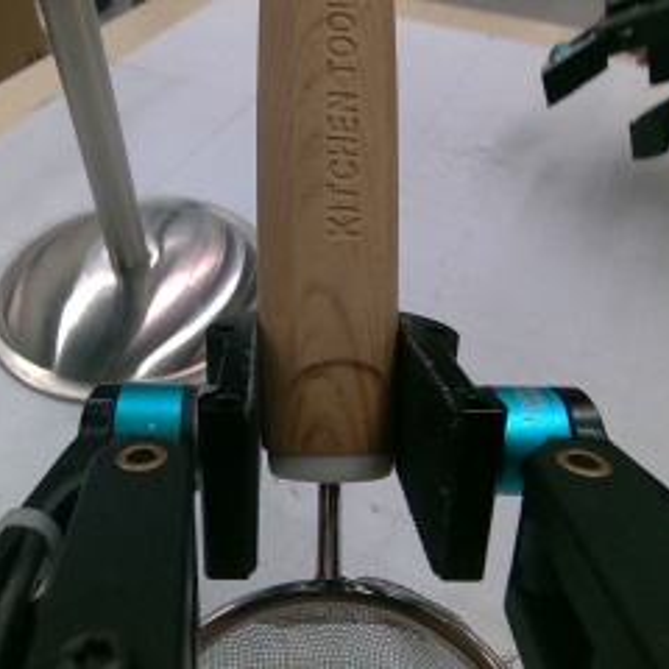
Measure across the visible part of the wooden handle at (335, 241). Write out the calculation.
Real span ≈ 2.0 cm
Endpoints: (260, 241), (397, 241)
Span in the image = 397 - 260 = 137 px
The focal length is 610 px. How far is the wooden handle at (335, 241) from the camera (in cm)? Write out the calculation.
Depth = focal length * real span / span in the image = 610 * 2.0 / 137 = 8.9 cm
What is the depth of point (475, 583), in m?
0.211
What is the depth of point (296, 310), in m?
0.084
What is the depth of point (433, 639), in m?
0.095
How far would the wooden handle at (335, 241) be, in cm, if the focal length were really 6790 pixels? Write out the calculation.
Depth = focal length * real span / span in the image = 6790 * 2.0 / 137 = 99.1 cm
